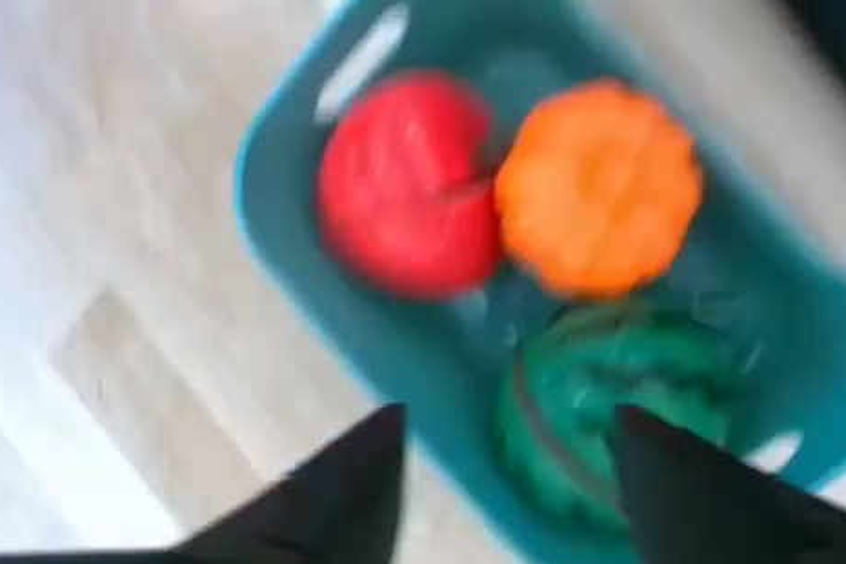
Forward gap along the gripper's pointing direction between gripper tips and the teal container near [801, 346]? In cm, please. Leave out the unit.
4.9
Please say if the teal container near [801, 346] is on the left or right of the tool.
right
